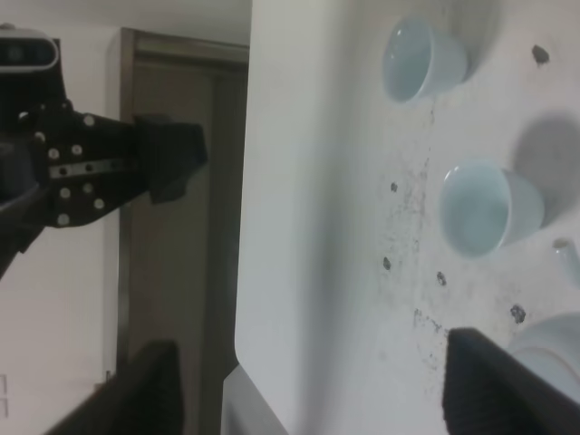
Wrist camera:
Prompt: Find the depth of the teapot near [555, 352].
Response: 0.207 m

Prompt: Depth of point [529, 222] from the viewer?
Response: 0.286 m

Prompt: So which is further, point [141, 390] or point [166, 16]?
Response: point [166, 16]

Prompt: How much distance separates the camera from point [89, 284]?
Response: 1.317 m

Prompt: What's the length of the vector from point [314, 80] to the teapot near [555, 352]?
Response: 0.458 m

